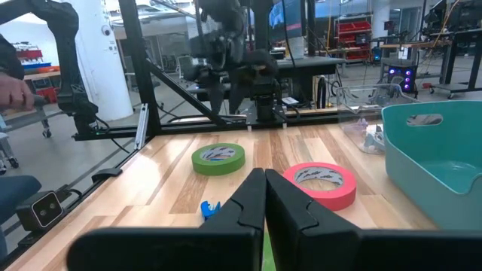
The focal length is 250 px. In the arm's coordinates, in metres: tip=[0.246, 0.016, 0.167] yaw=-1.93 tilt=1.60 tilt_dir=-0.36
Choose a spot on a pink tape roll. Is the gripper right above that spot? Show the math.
Pink tape roll: pixel (337, 199)
Where the gripper would land: below the picture
Error right in the picture ≈ 0.117 m
Error up in the picture ≈ 0.213 m
Picture right, in the arm's axes = (cos(yaw), sin(yaw)) = (cos(-1.93), sin(-1.93)) = (-0.352, -0.936)
Picture up, in the arm's axes = (-sin(yaw), cos(yaw)) = (0.936, -0.352)
Move = error right * picture right + error up * picture up = 0.117 * (-0.352, -0.936) + 0.213 * (0.936, -0.352) = (0.158, -0.184) m
Goal = tip + move = (0.246, 0.016) + (0.158, -0.184) = (0.404, -0.168) m
Length of the move = sqrt(0.158^2 + (-0.184)^2) = 0.243 m
Lined up (within 0.02 m)? 0.243 >= 0.02, so no
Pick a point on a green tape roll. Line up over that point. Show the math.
Green tape roll: pixel (218, 159)
Where the gripper would land: below the picture
Error right in the picture ≈ -0.074 m
Error up in the picture ≈ 0.383 m
Picture right, in the arm's axes = (cos(yaw), sin(yaw)) = (cos(-1.93), sin(-1.93)) = (-0.352, -0.936)
Picture up, in the arm's axes = (-sin(yaw), cos(yaw)) = (0.936, -0.352)
Move = error right * picture right + error up * picture up = -0.074 * (-0.352, -0.936) + 0.383 * (0.936, -0.352) = (0.385, -0.066) m
Goal = tip + move = (0.246, 0.016) + (0.385, -0.066) = (0.631, -0.050) m
Length of the move = sqrt(0.385^2 + (-0.066)^2) = 0.391 m
Lined up before moving (within 0.02 m)? 0.391 >= 0.02, so no
